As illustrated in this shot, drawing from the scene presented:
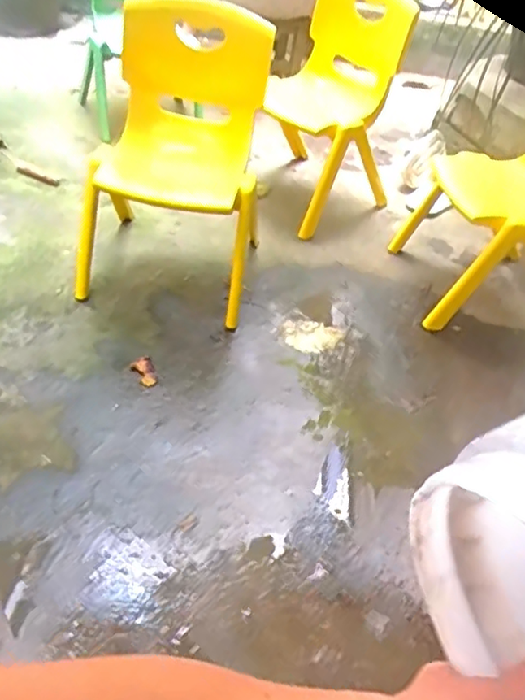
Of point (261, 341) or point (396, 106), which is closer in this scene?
point (261, 341)

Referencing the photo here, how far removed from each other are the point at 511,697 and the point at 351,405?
2.477 feet

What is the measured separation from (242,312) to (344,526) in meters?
0.490

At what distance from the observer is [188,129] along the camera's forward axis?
1.243m

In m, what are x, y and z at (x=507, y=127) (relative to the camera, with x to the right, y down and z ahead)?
(0.627, -0.570, 1.557)

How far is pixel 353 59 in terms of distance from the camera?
1443 millimetres

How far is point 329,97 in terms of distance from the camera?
1.532 m

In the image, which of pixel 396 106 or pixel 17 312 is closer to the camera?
pixel 17 312

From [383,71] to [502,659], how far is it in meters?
1.312

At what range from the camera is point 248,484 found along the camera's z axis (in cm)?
94.3

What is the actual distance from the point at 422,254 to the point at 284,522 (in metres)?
0.843

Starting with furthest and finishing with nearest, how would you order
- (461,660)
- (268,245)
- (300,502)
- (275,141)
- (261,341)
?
(275,141), (268,245), (261,341), (300,502), (461,660)

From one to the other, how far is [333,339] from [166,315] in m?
0.345

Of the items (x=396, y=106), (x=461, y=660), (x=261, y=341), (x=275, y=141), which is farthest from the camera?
(x=396, y=106)

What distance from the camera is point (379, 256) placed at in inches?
58.07

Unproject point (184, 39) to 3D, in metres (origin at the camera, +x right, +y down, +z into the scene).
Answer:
(-0.137, -0.546, 1.065)

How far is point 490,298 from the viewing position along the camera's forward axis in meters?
1.414

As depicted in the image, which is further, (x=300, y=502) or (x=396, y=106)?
(x=396, y=106)

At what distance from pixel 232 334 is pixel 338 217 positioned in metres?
0.475

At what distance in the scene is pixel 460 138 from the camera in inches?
69.14

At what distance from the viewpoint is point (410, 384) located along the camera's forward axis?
122.0 cm

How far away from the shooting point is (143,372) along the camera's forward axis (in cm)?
110.5

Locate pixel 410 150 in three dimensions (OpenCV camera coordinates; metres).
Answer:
(0.409, -0.552, 1.685)
